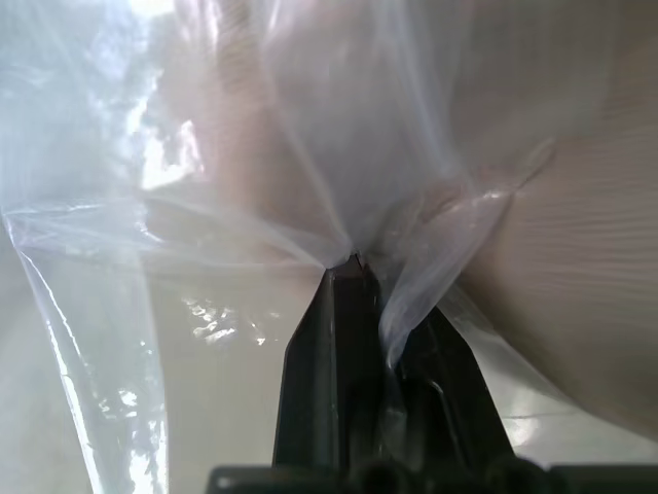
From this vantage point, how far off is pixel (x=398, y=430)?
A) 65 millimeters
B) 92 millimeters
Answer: A
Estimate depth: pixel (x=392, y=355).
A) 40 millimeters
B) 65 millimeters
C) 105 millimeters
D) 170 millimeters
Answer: B
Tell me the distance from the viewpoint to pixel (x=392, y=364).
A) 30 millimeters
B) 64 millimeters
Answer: B
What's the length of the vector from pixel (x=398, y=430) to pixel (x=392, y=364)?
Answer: 11 millimeters
